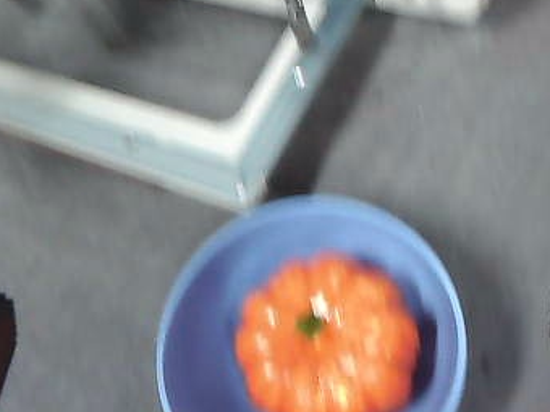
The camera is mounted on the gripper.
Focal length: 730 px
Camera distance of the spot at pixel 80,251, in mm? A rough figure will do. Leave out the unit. 436
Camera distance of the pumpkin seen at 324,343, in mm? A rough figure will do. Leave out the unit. 317
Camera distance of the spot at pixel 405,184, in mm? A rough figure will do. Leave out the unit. 401
